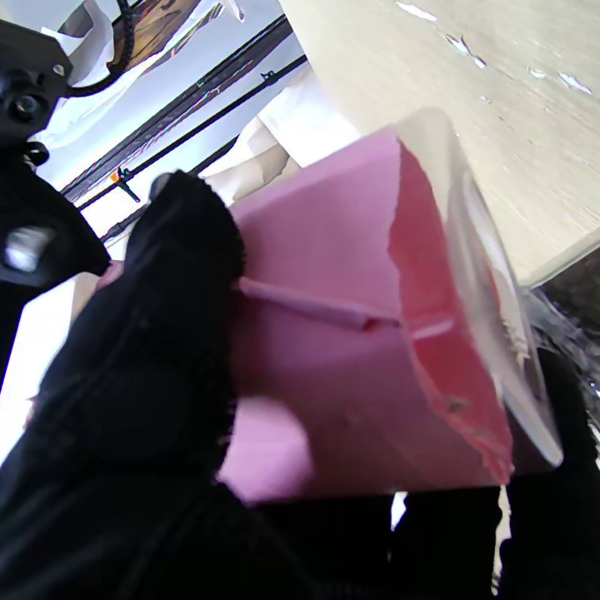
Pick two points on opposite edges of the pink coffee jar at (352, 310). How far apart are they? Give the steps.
Actual size ≈ 7.1 cm
Edges: (314, 162), (399, 491)
Size in pixels = √((399 - 314)² + (491 - 162)²) = 340 px
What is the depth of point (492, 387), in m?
0.085
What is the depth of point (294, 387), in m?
0.083
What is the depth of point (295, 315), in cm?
8.3
